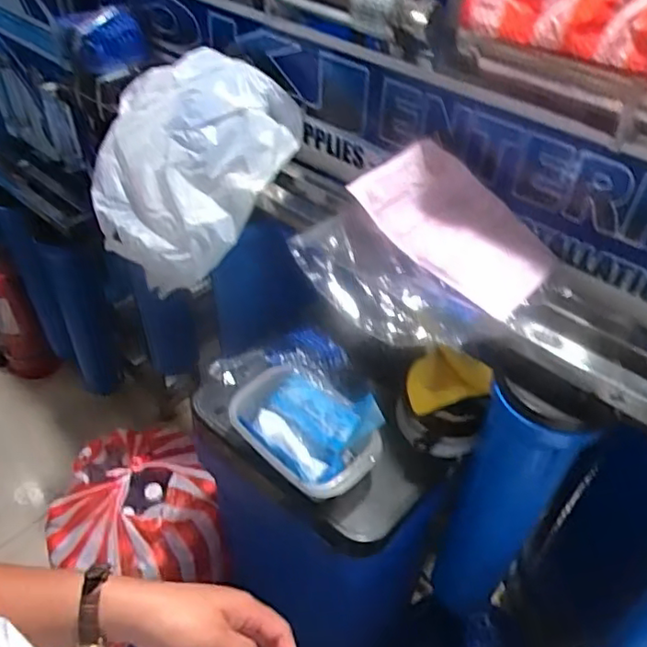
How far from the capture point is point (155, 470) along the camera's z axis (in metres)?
1.15

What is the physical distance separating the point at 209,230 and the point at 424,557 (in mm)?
590

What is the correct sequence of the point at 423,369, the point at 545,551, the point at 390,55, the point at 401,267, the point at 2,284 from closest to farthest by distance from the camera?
the point at 401,267 → the point at 390,55 → the point at 423,369 → the point at 545,551 → the point at 2,284

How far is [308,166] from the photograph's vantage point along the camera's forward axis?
0.84 m

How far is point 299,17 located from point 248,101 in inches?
4.58

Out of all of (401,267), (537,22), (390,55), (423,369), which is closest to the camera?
(537,22)

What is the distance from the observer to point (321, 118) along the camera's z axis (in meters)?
0.81

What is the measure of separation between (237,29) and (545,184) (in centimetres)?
47.6

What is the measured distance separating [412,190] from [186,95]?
1.050 ft

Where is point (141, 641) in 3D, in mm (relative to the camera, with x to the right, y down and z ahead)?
(-130, 227, 445)

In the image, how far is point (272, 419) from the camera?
769 mm

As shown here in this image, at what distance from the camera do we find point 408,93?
0.70 m

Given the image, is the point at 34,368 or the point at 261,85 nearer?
the point at 261,85

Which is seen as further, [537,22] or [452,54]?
[452,54]

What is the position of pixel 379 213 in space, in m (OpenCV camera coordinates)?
(0.059, -0.117, 0.664)

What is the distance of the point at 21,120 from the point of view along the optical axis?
4.640 feet

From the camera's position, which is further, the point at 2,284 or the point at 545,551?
the point at 2,284

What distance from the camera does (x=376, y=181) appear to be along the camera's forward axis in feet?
2.23

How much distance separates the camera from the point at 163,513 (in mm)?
1090

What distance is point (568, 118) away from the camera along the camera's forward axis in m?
0.59

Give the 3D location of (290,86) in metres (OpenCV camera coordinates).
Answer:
(-0.043, -0.310, 0.815)

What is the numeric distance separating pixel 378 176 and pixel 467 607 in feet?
2.32

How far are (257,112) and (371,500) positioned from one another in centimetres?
49.5
